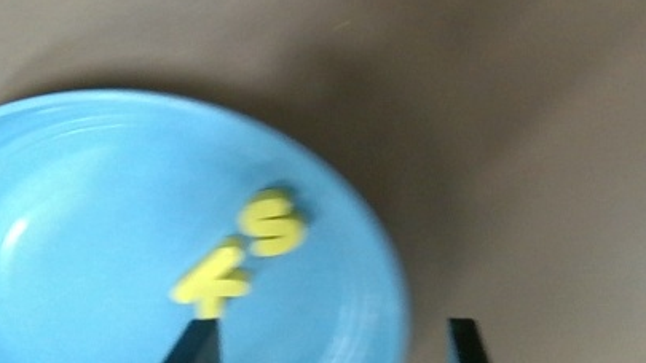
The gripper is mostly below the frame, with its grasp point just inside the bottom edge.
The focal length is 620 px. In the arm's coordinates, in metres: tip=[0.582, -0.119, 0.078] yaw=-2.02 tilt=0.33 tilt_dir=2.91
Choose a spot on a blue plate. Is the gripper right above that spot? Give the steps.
Blue plate: pixel (50, 252)
Spot straight below the gripper: (328, 212)
Gap right in the picture ~ -0.107 m
Gap up in the picture ~ -0.016 m
Picture right, in the arm's axes = (cos(yaw), sin(yaw)) = (cos(-2.02), sin(-2.02)) = (-0.434, -0.901)
Picture up, in the arm's axes = (-sin(yaw), cos(yaw)) = (0.901, -0.434)
Move = gap right * picture right + gap up * picture up = -0.107 * (-0.434, -0.901) + (-0.016) * (0.901, -0.434) = (0.032, 0.103) m
Goal = tip + move = (0.582, -0.119) + (0.032, 0.103) = (0.614, -0.016) m
Length of the move = sqrt(0.032**2 + 0.103**2) = 0.108 m
Lined up (within 0.02 m)? 0.108 >= 0.02, so no
